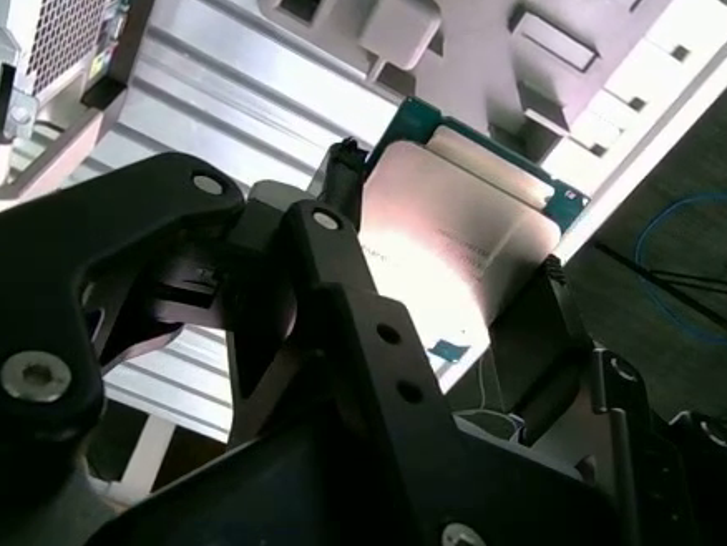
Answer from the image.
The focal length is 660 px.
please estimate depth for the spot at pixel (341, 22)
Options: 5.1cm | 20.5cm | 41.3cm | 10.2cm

41.3cm

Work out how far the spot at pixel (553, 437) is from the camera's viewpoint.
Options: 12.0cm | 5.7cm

12.0cm

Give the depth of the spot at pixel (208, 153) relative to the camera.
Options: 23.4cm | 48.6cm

48.6cm

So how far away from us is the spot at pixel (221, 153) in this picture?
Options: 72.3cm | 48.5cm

48.5cm

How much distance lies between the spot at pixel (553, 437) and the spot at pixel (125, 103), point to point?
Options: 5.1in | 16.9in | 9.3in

16.9in

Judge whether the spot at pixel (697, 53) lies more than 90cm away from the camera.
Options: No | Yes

No

